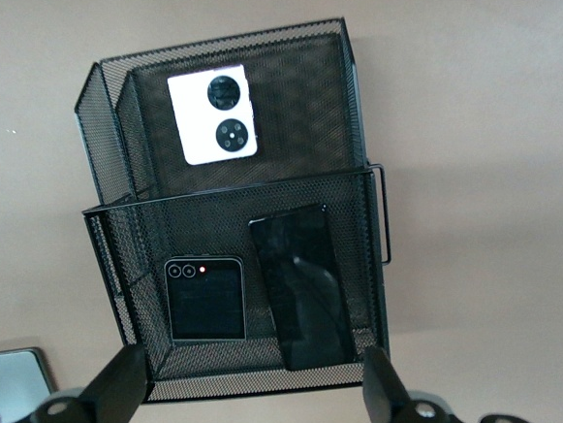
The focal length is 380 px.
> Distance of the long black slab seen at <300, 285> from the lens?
Roughly 0.339 m from the viewpoint.
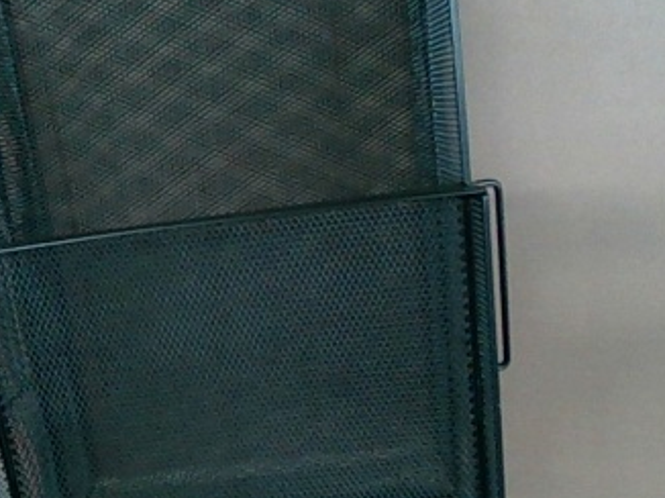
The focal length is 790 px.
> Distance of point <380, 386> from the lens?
Roughly 0.519 m from the viewpoint.
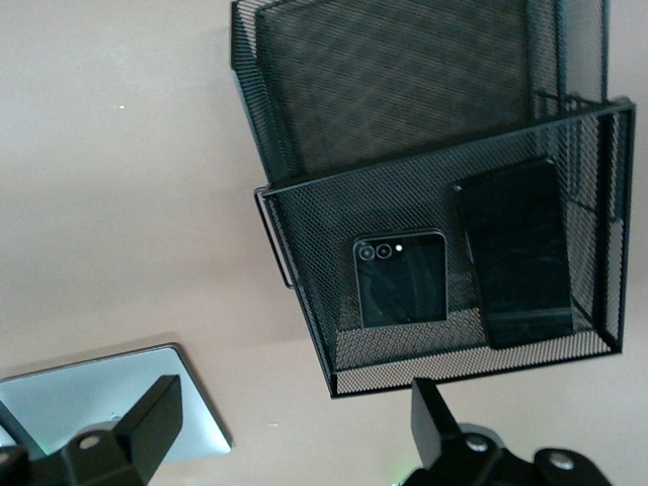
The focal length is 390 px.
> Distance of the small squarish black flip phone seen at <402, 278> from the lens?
Roughly 0.313 m from the viewpoint.
